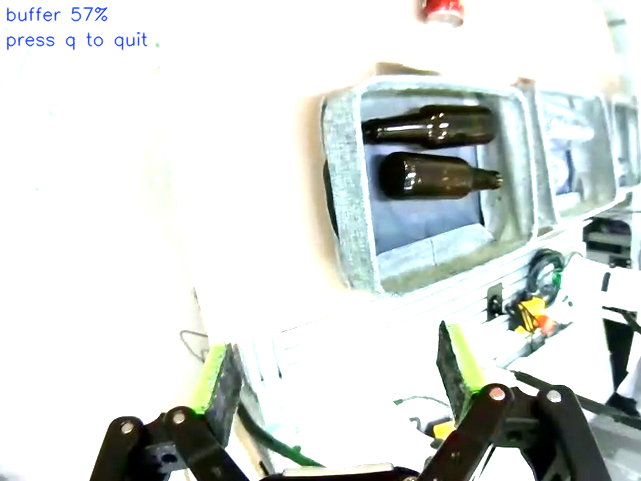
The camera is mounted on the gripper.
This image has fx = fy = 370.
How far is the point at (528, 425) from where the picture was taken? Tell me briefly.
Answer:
About 84 millimeters from the camera.
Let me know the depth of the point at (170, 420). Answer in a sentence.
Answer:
The depth is 93 millimeters.
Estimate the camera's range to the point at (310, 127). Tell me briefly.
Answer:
380 millimeters or so.
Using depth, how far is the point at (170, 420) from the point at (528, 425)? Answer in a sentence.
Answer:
That's roughly 104 millimeters.
